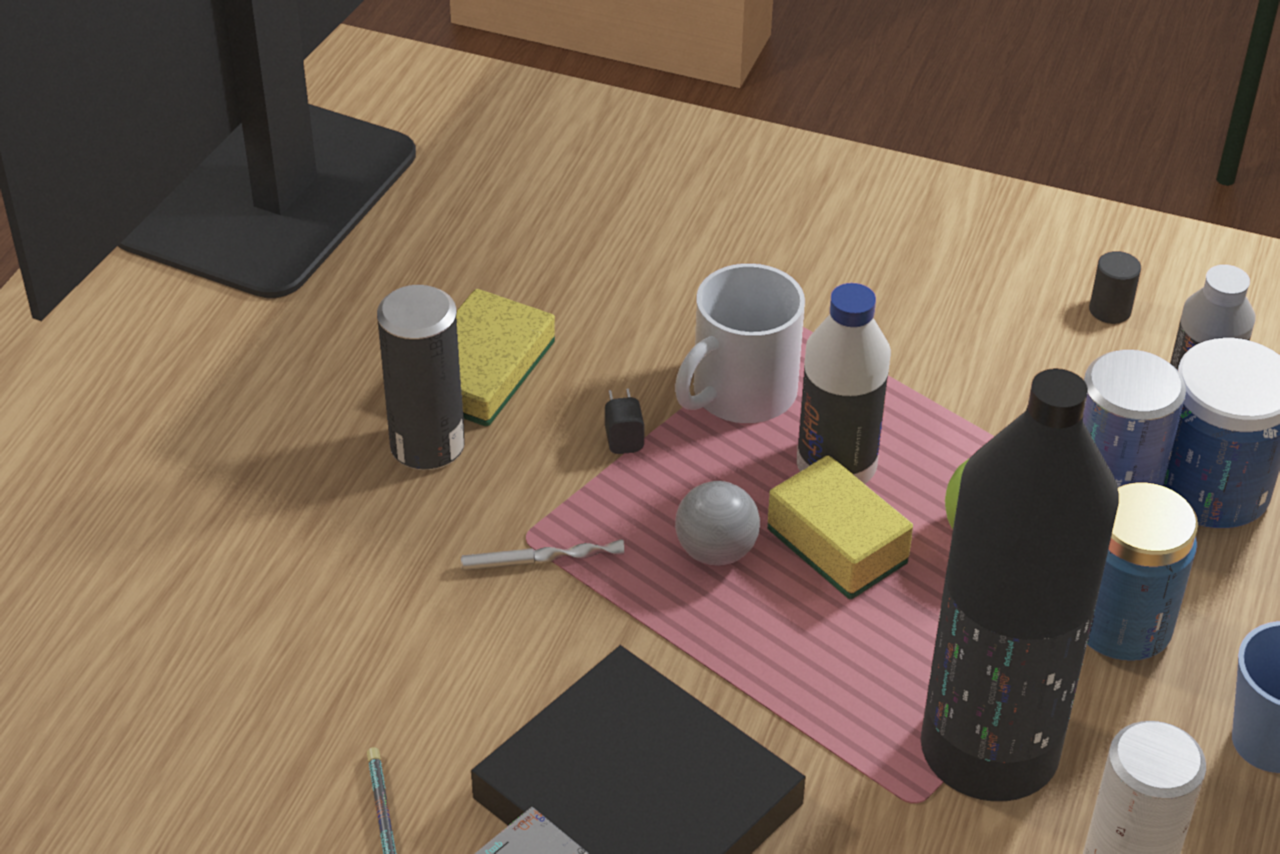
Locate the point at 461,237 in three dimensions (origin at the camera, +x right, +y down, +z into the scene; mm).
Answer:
(-140, -149, 1763)

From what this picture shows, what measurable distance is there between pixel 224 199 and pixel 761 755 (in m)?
0.690

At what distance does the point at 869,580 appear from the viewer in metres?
1.496

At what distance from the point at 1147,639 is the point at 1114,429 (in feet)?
0.453

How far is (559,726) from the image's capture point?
4.537 ft

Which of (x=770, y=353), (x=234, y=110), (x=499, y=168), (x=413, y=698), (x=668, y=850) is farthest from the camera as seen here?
(x=499, y=168)

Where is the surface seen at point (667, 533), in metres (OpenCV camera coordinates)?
(0.019, 0.073, 1.538)

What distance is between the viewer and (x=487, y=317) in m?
1.655

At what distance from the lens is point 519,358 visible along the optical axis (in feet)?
5.331

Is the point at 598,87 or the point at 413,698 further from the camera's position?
the point at 598,87

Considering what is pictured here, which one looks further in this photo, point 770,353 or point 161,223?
point 161,223

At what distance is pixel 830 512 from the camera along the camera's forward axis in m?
1.499

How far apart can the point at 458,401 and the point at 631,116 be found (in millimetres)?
422

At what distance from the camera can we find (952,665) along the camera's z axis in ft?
4.333

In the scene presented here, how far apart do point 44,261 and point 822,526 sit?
561 millimetres

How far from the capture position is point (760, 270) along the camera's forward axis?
63.30 inches

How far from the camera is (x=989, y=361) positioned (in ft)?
5.466
